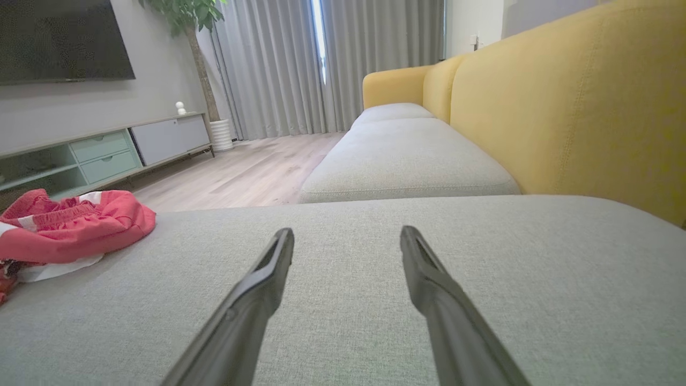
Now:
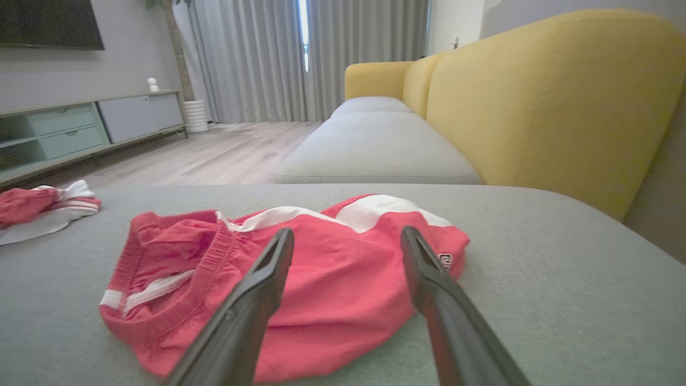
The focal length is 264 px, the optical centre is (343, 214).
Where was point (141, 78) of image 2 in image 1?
[169, 102]
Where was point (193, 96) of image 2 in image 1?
[218, 116]
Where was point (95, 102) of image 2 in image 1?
[128, 128]
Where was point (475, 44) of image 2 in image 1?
[499, 44]
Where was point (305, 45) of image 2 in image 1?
[322, 58]
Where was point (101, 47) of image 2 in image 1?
[132, 76]
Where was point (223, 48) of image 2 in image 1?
[244, 68]
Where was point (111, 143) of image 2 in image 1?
[144, 166]
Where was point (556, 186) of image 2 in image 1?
[606, 191]
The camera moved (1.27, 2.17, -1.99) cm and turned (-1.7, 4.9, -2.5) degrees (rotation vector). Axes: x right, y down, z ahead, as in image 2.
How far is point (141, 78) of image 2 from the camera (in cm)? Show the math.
Match in image 1: (169, 102)
Lens distortion: small
Without the rotation = (169, 102) rotated by (1.7, -4.9, 2.5) degrees = (138, 77)
Disparity in x = 138 - 141 = -3 px, too small to triangulate
Depth by eye ≈ 264.2 cm
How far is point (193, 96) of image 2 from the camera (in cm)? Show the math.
Match in image 1: (218, 116)
Lens distortion: small
Without the rotation = (218, 116) rotated by (1.7, -4.9, 2.5) degrees = (192, 96)
Disparity in x = 192 - 193 = -1 px, too small to triangulate
Depth by eye ≈ 310.7 cm
